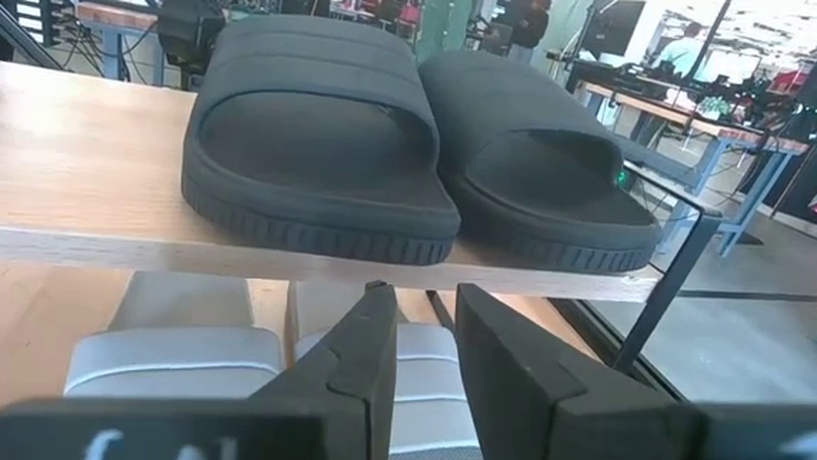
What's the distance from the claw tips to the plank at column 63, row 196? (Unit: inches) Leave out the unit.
4.8
